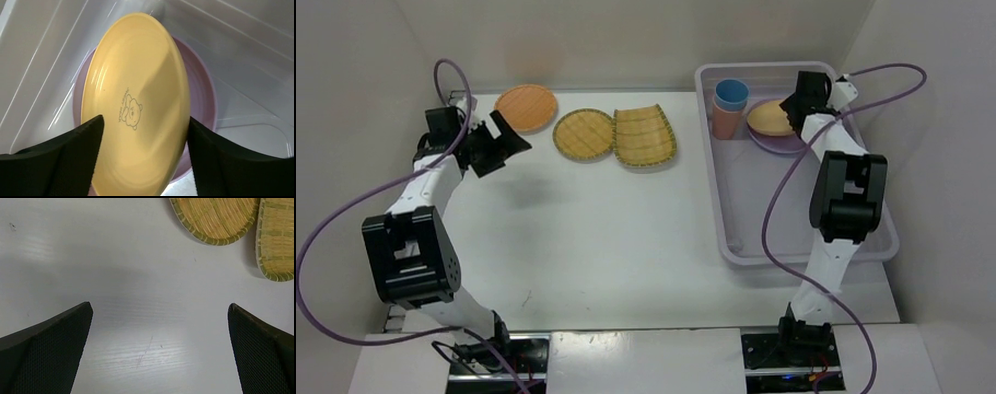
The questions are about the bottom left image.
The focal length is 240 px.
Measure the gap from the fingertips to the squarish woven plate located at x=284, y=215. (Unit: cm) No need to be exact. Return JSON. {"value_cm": 37}
